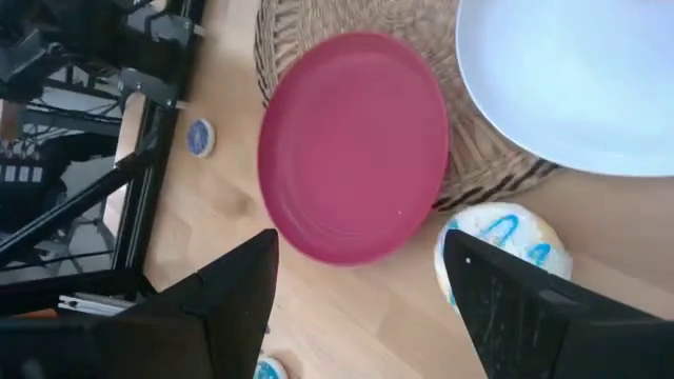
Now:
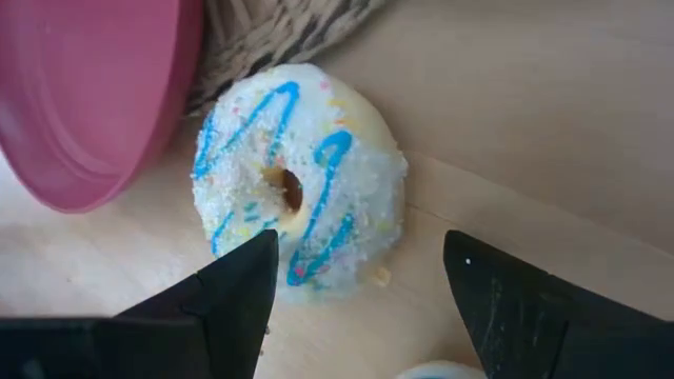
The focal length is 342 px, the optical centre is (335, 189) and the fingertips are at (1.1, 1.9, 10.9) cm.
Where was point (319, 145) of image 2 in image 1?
[532, 248]
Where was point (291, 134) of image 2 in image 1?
[513, 241]
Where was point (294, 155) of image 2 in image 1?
[515, 251]
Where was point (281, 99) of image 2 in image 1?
[507, 223]
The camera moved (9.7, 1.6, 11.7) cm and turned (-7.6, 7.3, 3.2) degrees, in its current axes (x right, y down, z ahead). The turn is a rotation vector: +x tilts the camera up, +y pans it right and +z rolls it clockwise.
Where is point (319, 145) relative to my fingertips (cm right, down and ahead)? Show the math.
Same point in image 1: (532, 248)
Lens distortion: small
Without the rotation = (532, 248) rotated by (7.6, -7.3, -3.2) degrees = (477, 191)
Shift in x = 477 - 319 = 158 px
Pixels from centre = 477 - 335 = 142 px
Depth = (focal length * move right - pixels from centre * move ahead) / shift = (342 * 9.7 - 142 * 11.7) / 158 = (3317.4 - 1661.4) / 158 = 1656 / 158 = 10.5 cm
Right of the camera = (x - centre x) * depth / focal length = (319 - 335) * 10.5 / 342 = -0.5 cm
Down from the camera = (y - centre y) * depth / focal length = (145 - 189) * 10.5 / 342 = -1.4 cm
From the fingertips = (right, down, depth) - fingertips = (-0.5, -1.4, 10.5) - (1.1, 1.9, 10.9) = (-1.6, -3.3, -0.4) cm
Is that point where the fingertips would close? no
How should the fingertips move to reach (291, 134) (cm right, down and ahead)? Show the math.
Same point in image 1: (513, 241)
Lens distortion: small
Without the rotation = (513, 241) rotated by (7.6, -7.3, -3.2) degrees = (461, 185)
Shift in x = 461 - 291 = 170 px
Pixels from centre = 461 - 335 = 126 px
Depth = (focal length * move right - pixels from centre * move ahead) / shift = (342 * 9.7 - 126 * 11.7) / 170 = (3317.4 - 1474.2) / 170 = 1843.2 / 170 = 10.8 cm
Right of the camera = (x - centre x) * depth / focal length = (291 - 335) * 10.8 / 342 = -1.4 cm
Down from the camera = (y - centre y) * depth / focal length = (134 - 189) * 10.8 / 342 = -1.7 cm
From the fingertips = (right, down, depth) - fingertips = (-1.4, -1.7, 10.8) - (1.1, 1.9, 10.9) = (-2.5, -3.6, -0.1) cm
Is that point where the fingertips would close? no
